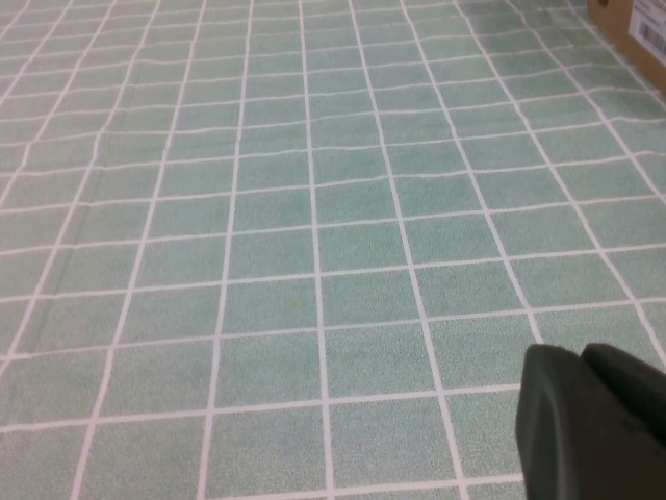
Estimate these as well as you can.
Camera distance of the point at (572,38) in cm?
53.1
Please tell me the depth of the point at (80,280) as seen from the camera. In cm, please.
34.6
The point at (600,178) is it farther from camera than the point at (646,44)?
Nope
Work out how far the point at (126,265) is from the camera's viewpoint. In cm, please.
35.3
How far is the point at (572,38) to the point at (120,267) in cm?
41.4
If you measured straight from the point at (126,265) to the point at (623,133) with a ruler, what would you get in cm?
32.4
